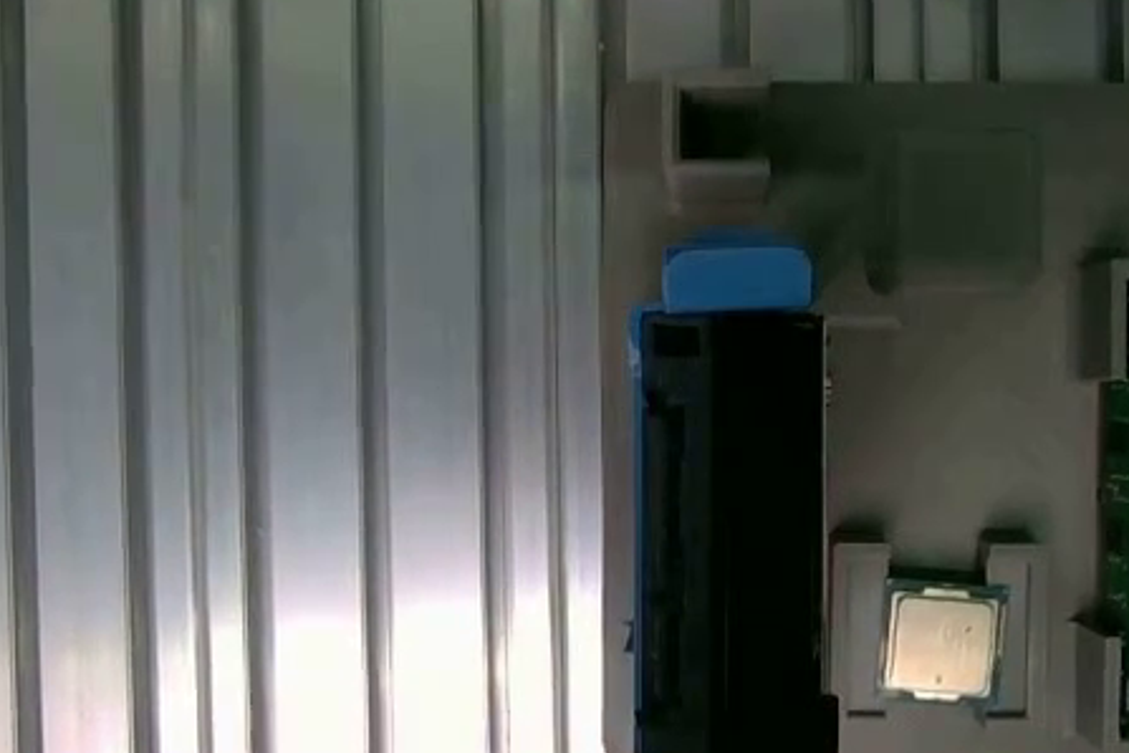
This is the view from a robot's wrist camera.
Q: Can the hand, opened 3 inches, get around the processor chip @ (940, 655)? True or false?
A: True.
